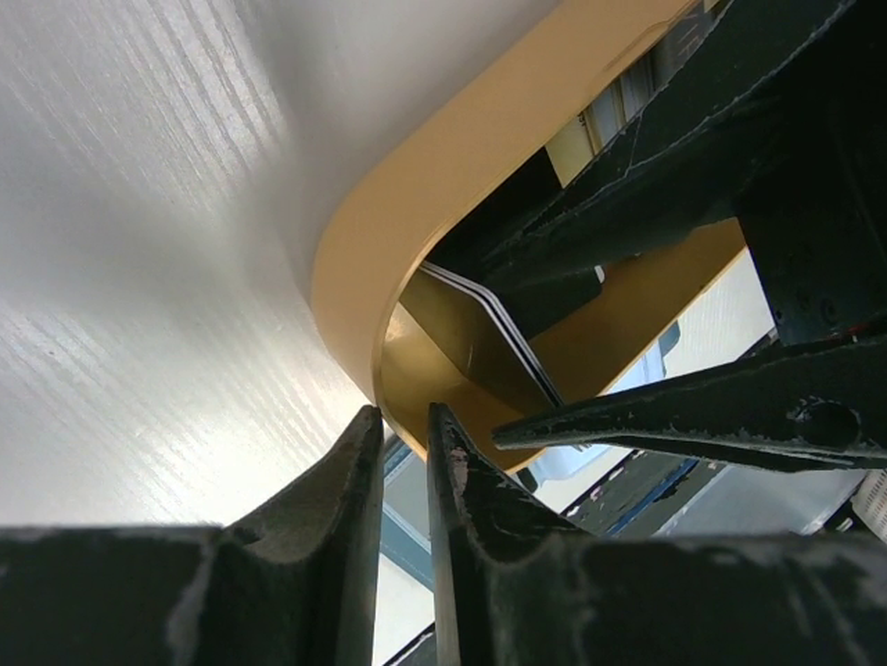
**What left-right shift would put the TCP in line with the oval tan wooden tray at (506, 114), in centimeters? Digits only. Positive means right.**
2.4

**If the gripper moves 2 cm in the direction it points, is it still short of the oval tan wooden tray at (506, 114), or not?**
Yes

